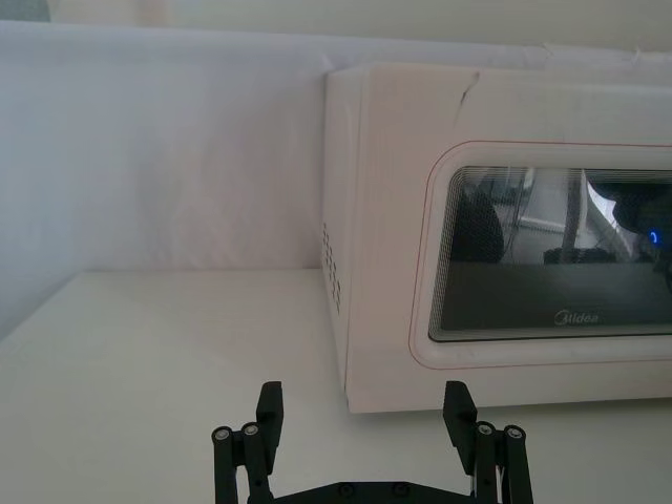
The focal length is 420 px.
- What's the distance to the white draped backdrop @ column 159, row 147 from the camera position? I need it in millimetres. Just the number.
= 501
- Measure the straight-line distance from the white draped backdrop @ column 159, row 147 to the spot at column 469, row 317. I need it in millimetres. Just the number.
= 411
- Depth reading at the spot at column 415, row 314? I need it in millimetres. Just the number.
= 280
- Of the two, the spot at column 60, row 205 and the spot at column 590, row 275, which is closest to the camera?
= spot at column 590, row 275
